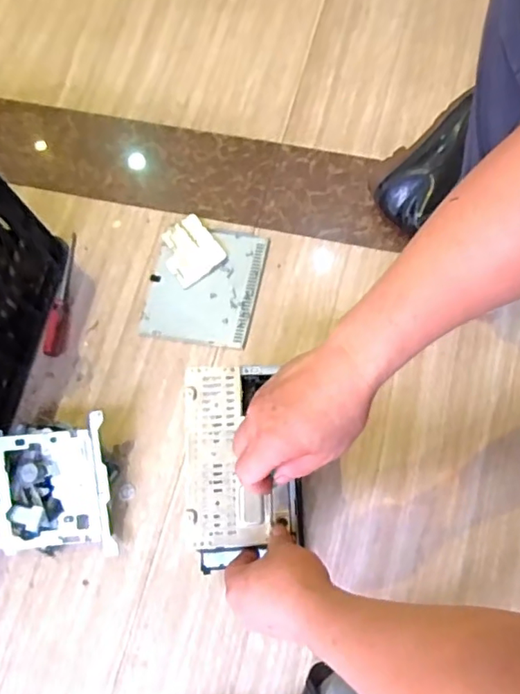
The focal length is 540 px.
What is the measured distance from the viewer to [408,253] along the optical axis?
36.5cm

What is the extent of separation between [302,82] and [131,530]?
0.738 meters

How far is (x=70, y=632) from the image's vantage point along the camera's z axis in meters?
0.690

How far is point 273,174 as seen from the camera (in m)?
0.901

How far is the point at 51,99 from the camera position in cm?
106.4

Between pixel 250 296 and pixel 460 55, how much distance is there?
54.4 centimetres

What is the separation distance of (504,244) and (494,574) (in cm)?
44.5

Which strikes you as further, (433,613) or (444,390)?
(444,390)

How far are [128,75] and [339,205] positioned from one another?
1.396ft

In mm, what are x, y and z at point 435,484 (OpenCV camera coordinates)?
(228, 179, 653)

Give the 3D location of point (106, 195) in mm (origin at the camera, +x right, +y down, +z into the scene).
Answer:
(-223, -219, 948)

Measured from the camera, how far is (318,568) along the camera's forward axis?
1.284 ft

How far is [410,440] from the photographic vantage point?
0.687 meters

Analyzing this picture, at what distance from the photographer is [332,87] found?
94.3 cm

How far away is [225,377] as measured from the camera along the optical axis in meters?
0.556

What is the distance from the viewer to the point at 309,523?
66.7 centimetres

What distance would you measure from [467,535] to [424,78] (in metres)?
0.733

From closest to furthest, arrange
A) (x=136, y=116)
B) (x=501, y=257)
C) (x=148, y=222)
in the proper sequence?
(x=501, y=257) < (x=148, y=222) < (x=136, y=116)

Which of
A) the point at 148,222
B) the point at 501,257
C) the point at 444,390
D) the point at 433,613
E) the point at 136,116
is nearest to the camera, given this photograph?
the point at 433,613

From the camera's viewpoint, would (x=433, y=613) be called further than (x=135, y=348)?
No

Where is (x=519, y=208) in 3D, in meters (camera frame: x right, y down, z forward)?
(0.160, -0.083, 0.327)

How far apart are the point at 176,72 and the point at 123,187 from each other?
0.223 meters

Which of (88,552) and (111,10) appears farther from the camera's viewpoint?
(111,10)
